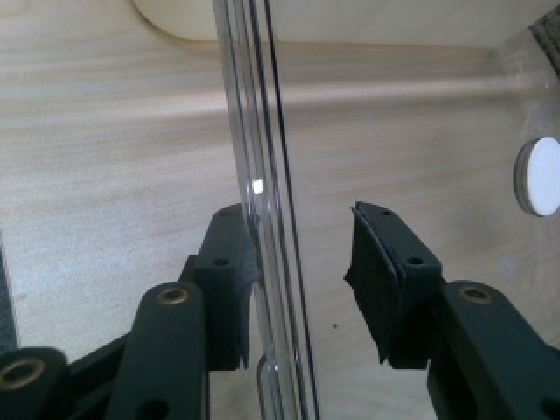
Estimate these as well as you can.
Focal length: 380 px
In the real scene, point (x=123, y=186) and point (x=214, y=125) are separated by 47 millimeters, point to point.
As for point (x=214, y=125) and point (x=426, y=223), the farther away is point (x=426, y=223).
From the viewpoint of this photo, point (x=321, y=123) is 185 millimeters away.
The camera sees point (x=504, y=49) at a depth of 303 millimeters.
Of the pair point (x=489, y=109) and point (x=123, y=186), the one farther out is point (x=489, y=109).
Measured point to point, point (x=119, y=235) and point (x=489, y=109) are 249 millimeters apart.
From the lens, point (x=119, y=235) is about 125 millimeters away.
